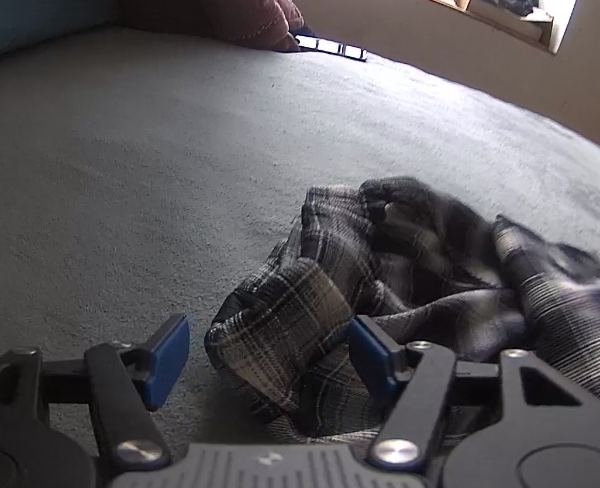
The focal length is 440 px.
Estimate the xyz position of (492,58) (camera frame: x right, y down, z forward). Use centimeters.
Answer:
(68.6, -63.6, 131.0)

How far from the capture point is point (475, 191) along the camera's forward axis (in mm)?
417

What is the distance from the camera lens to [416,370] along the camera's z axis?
0.292ft

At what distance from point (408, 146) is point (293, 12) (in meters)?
0.521

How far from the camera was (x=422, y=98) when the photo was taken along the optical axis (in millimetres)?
660

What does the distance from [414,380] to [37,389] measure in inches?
3.04

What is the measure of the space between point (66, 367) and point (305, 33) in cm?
95.9

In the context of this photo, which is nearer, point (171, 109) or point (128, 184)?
point (128, 184)

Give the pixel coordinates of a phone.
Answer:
(333, 46)

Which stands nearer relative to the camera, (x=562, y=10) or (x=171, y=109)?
(x=171, y=109)

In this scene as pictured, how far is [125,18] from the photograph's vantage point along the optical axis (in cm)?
66.0

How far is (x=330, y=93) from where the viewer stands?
0.556 m

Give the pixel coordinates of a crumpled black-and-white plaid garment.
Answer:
[440, 265]

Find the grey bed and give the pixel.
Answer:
[61, 186]

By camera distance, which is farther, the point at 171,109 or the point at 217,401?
the point at 171,109

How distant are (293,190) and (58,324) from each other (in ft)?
0.674

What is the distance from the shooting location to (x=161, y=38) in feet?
2.026

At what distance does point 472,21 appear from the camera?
126.7cm

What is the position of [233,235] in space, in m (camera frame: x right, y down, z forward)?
(-0.043, -0.005, 0.277)

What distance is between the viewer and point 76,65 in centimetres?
45.6
